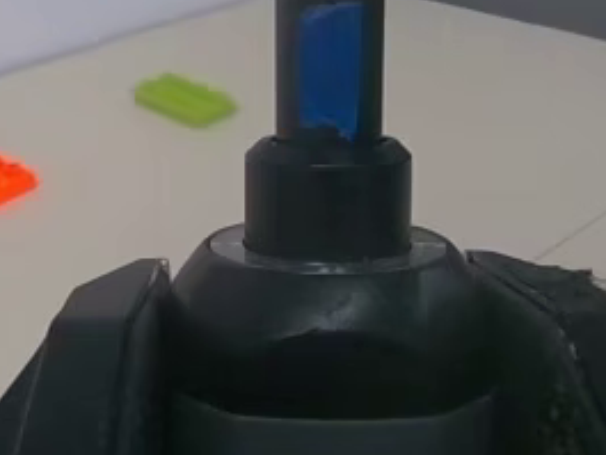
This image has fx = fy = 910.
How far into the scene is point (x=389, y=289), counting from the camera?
Depth: 83 millimetres.
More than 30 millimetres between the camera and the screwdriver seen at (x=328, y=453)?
Yep.
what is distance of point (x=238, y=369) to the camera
Depth: 81 millimetres.
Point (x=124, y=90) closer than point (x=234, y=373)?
Nope.
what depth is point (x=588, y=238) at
It's 412 millimetres away.
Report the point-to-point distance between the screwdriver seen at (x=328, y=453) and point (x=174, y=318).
That's roughly 19 millimetres.
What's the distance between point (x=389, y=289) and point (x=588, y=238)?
Looks like 350 millimetres.
